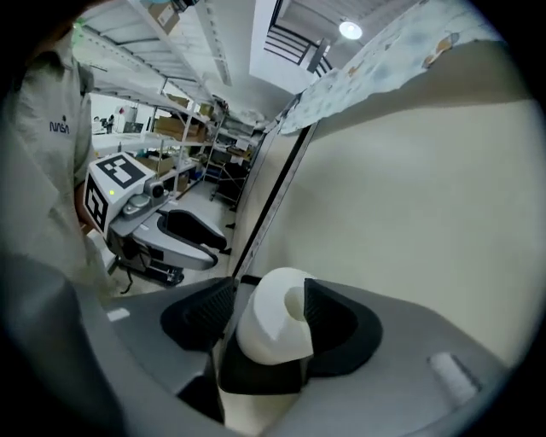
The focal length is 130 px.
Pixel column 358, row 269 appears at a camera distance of 12.1cm.
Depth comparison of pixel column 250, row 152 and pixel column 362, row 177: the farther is pixel column 250, row 152.
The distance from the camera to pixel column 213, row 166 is 314.7cm.
